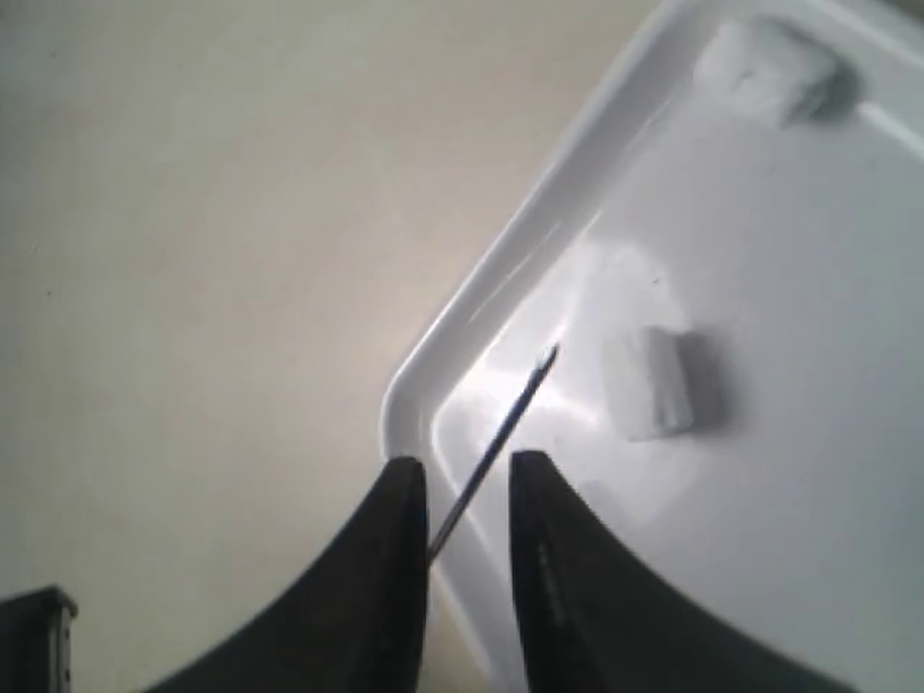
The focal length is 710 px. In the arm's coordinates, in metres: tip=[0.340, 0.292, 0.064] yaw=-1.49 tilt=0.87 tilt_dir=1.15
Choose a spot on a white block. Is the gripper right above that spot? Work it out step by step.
White block: pixel (643, 368)
Where the gripper would land: (700, 460)
Error right in the picture ≈ -0.008 m
Error up in the picture ≈ 0.023 m
Picture right, in the arm's axes = (cos(yaw), sin(yaw)) = (cos(-1.49), sin(-1.49)) = (0.081, -0.997)
Picture up, in the arm's axes = (-sin(yaw), cos(yaw)) = (0.997, 0.081)
Move = error right × picture right + error up × picture up = -0.008 × (0.081, -0.997) + 0.023 × (0.997, 0.081) = (0.022, 0.010) m
Goal = tip + move = (0.340, 0.292) + (0.022, 0.010) = (0.362, 0.302) m
Length of the move = √(0.022² + 0.010²) = 0.024 m
Lined up (within 0.02 m)? 0.024 ≥ 0.02, so no
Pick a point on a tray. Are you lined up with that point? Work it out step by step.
Tray: pixel (768, 244)
Where the gripper would land: (700, 460)
Error right in the picture ≈ 0.016 m
Error up in the picture ≈ 0.053 m
Picture right, in the arm's axes = (cos(yaw), sin(yaw)) = (cos(-1.49), sin(-1.49)) = (0.081, -0.997)
Picture up, in the arm's axes = (-sin(yaw), cos(yaw)) = (0.997, 0.081)
Move = error right × picture right + error up × picture up = 0.016 × (0.081, -0.997) + 0.053 × (0.997, 0.081) = (0.054, -0.012) m
Goal = tip + move = (0.340, 0.292) + (0.054, -0.012) = (0.394, 0.280) m
Length of the move = √(0.054² + (-0.012)²) = 0.055 m
Lined up (within 0.02 m)? 0.055 ≥ 0.02, so no
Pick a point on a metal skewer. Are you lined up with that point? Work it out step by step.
Metal skewer: pixel (540, 371)
Where the gripper would land: (700, 460)
Error right in the picture ≈ -0.052 m
Error up in the picture ≈ 0.019 m
Picture right, in the arm's axes = (cos(yaw), sin(yaw)) = (cos(-1.49), sin(-1.49)) = (0.081, -0.997)
Picture up, in the arm's axes = (-sin(yaw), cos(yaw)) = (0.997, 0.081)
Move = error right × picture right + error up × picture up = -0.052 × (0.081, -0.997) + 0.019 × (0.997, 0.081) = (0.015, 0.053) m
Goal = tip + move = (0.340, 0.292) + (0.015, 0.053) = (0.355, 0.345) m
Length of the move = √(0.015² + 0.053²) = 0.055 m
Lined up (within 0.02 m)? 0.055 ≥ 0.02, so no
